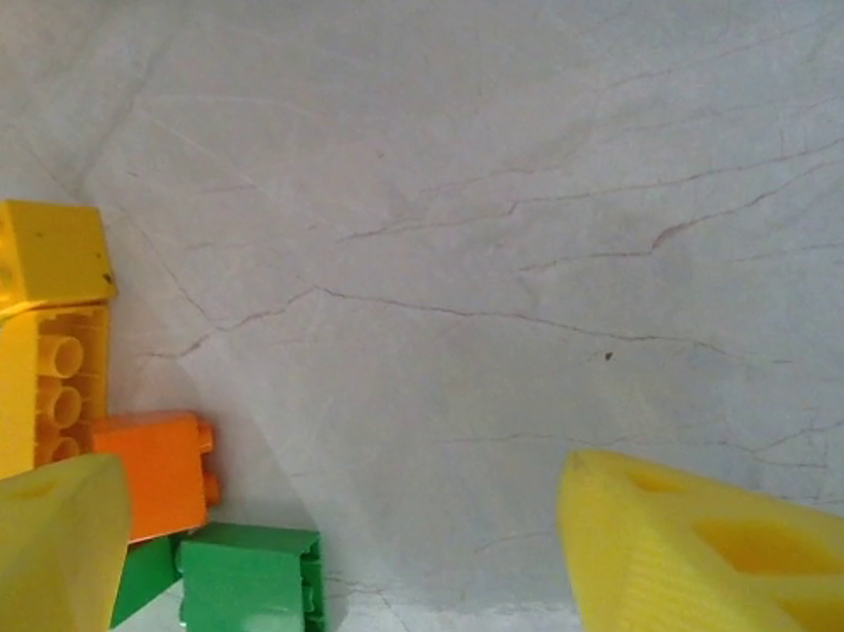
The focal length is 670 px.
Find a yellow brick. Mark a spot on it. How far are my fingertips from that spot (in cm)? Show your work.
Where the fingertips would meet: pixel (340, 487), depth ≈ 9.3 cm
Yellow brick: pixel (19, 258), depth ≈ 19.0 cm
Ahead = object depth − fingertip depth = 19.0 − 9.3 = 9.7 cm
Right of the fingertips ≈ -9.0 cm
Down from the fingertips ≈ -2.9 cm
Distance = √(ahead² + right² + down²) = √(9.7² + (-9.0)² + (-2.9)²) = 13.5 cm
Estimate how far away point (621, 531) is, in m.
0.074
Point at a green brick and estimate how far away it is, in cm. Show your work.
Location: (253, 580)
Edge pixels: (183, 582), (322, 582)
Span in pixels = 322 − 183 = 139 px
Real span ≈ 4.0 cm
Distance from the camera = focal length × real span ÷ span in pixels = 670 × 4.0 ÷ 139 = 19.3 cm
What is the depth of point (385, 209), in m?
0.187
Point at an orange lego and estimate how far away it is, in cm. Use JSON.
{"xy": [161, 446], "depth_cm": 18.9}
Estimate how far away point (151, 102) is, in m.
0.220
